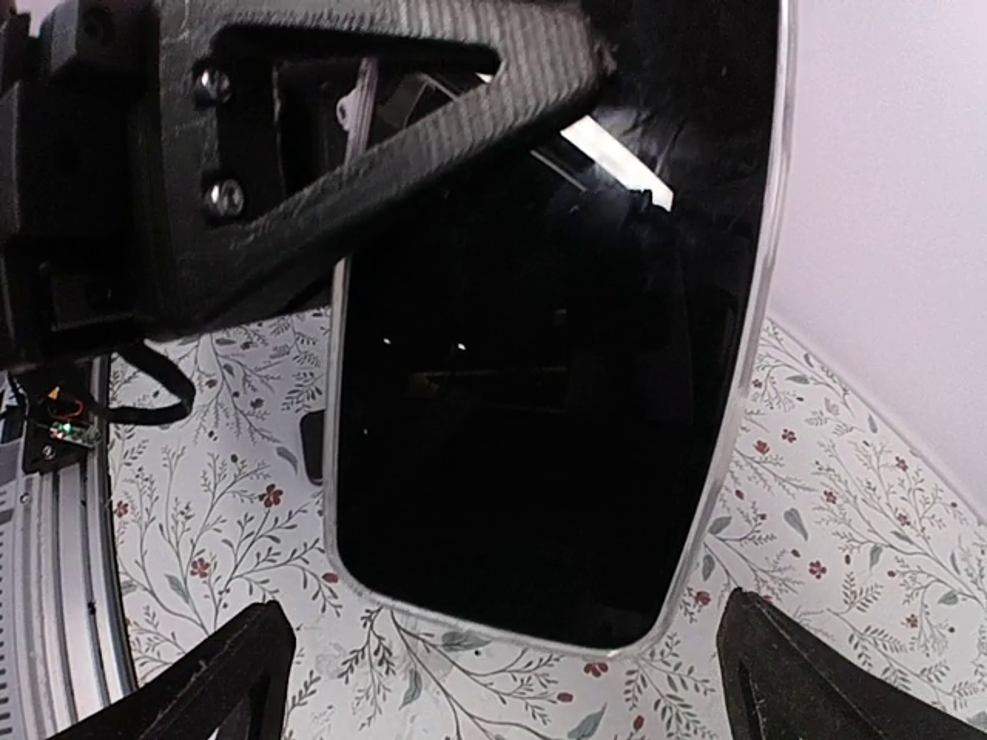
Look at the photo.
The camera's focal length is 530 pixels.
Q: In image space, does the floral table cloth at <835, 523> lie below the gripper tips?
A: no
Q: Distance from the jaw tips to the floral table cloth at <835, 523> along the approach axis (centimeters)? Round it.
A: 22 cm
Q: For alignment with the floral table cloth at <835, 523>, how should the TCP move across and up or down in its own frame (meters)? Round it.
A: right 0.29 m / down 0.19 m
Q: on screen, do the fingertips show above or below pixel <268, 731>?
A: above
